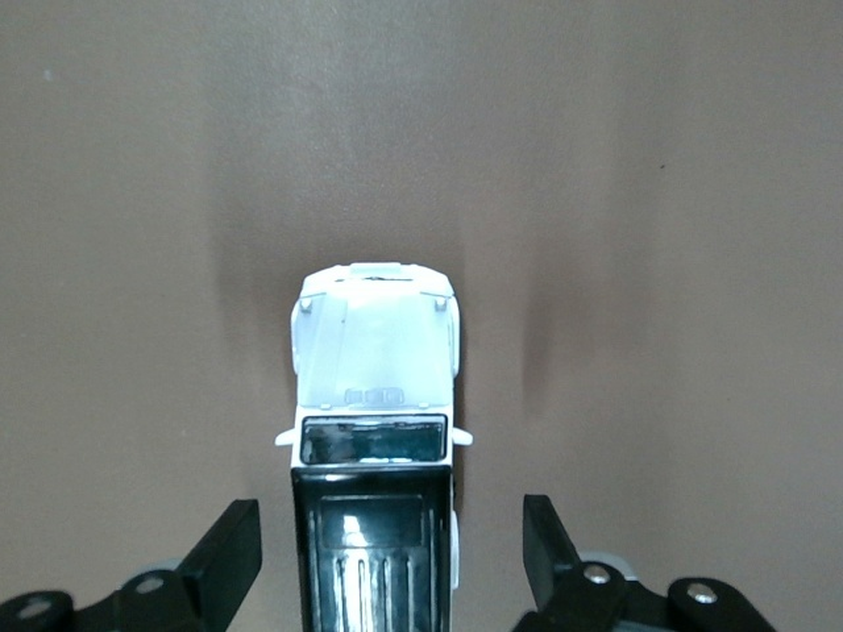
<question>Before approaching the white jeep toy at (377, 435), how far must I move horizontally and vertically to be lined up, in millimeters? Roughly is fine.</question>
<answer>left by 3 / up by 32</answer>
